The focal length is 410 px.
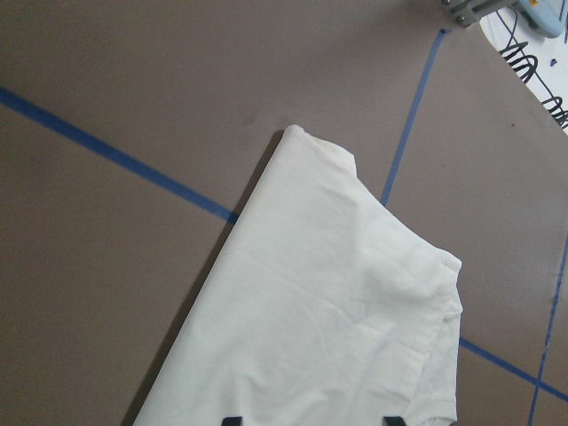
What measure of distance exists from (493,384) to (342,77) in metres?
0.36

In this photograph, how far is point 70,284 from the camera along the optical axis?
0.24 meters

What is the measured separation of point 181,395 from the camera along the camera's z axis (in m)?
0.27

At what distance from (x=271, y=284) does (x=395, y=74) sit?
0.21 meters

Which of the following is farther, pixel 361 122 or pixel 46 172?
pixel 361 122

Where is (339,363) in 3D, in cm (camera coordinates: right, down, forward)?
(4.5, 12.0, 33.5)

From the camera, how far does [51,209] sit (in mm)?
234

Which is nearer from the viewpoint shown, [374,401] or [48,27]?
[48,27]

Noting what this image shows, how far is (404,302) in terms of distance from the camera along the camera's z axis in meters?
0.37

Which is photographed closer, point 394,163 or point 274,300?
point 274,300

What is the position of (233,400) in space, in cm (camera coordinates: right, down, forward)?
(-3.5, 12.8, 28.6)

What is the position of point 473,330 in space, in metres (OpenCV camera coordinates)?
(0.193, 0.118, 0.421)

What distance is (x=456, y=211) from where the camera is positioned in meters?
0.40

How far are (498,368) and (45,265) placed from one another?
1.453ft

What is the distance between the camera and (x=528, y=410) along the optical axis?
1.551 ft

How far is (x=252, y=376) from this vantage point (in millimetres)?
293

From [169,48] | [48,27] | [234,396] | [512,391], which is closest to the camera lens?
[48,27]

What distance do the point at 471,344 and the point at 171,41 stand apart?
1.284 feet

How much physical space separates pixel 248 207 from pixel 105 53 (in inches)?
5.09

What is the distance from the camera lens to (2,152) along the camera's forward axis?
0.727ft

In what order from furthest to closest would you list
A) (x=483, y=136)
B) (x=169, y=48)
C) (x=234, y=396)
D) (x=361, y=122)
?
(x=483, y=136) → (x=361, y=122) → (x=234, y=396) → (x=169, y=48)

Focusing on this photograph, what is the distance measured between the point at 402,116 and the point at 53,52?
0.869ft

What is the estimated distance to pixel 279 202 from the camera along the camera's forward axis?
301mm
